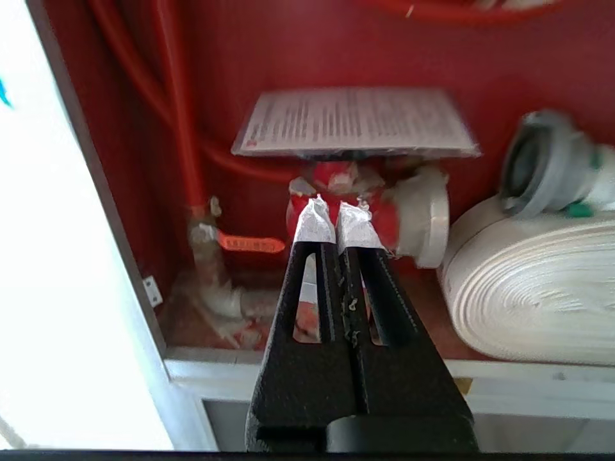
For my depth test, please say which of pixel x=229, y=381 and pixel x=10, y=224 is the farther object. Pixel x=10, y=224.
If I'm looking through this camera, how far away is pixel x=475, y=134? ~45 cm.
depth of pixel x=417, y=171 ~41 cm.
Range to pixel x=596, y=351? ~45 cm.
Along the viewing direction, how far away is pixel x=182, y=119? ~40 cm.
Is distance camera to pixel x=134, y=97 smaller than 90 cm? Yes.
